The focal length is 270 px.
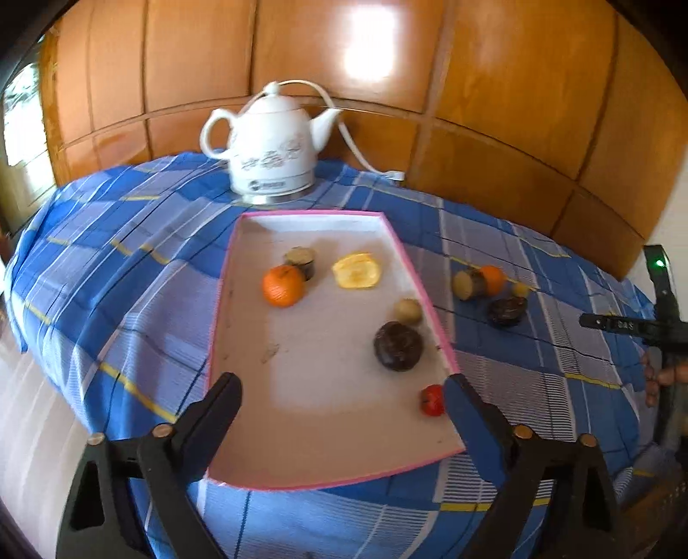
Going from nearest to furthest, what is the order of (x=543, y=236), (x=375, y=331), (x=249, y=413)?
(x=249, y=413) < (x=375, y=331) < (x=543, y=236)

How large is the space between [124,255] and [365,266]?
338mm

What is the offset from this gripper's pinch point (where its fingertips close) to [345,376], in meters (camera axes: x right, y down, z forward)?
(0.003, 0.028, 0.082)

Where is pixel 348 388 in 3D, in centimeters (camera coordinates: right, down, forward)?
(0.5, 7.2, 20.6)

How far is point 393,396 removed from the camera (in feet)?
0.672

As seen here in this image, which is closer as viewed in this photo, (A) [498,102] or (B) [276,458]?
(B) [276,458]

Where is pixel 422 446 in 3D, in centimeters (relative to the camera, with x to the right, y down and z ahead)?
(6.2, 11.4, 17.6)

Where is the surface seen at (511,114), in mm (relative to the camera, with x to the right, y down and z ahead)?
(340, -373, 347)

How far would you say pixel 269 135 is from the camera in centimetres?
32.5

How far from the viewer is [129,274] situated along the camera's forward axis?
243 mm

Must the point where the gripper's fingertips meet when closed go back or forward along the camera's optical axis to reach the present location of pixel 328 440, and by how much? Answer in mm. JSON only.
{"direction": "forward", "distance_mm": 44}

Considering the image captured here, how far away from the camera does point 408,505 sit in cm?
14.7

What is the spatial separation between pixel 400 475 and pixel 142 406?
0.702 feet

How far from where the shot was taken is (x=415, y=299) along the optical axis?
0.851 feet

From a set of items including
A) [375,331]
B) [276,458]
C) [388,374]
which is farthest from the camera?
[375,331]

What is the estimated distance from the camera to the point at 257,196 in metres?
0.391

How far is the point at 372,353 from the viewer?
0.231 m

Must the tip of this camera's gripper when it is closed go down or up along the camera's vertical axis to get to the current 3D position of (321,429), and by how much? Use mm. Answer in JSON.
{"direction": "down", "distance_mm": 61}

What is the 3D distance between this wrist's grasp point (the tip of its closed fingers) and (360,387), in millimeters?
86

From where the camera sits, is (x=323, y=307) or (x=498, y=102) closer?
(x=323, y=307)

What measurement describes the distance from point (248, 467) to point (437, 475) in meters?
0.141

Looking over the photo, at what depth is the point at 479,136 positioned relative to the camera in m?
0.411

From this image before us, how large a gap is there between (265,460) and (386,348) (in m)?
0.127

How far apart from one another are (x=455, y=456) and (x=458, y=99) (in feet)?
1.862

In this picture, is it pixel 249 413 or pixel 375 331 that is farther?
pixel 375 331

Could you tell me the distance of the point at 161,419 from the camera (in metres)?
0.163

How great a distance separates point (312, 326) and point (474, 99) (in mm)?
516
